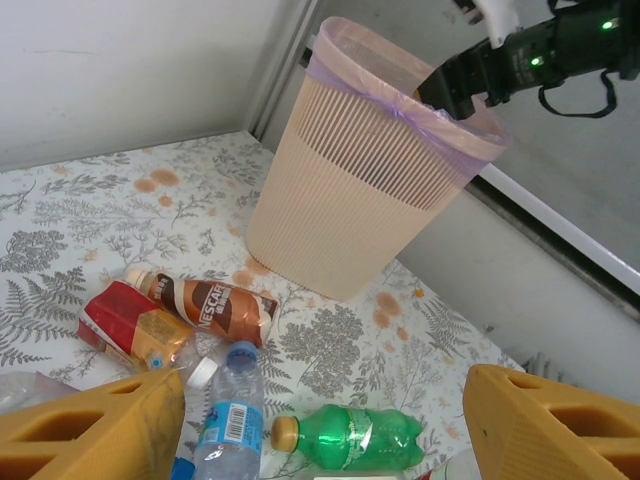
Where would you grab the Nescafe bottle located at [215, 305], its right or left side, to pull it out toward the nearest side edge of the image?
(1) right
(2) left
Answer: (2) left
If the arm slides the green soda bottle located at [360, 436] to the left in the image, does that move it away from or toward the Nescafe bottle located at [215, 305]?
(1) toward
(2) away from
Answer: (1) toward
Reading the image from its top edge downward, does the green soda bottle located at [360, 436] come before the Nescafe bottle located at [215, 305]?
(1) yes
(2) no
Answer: (2) no
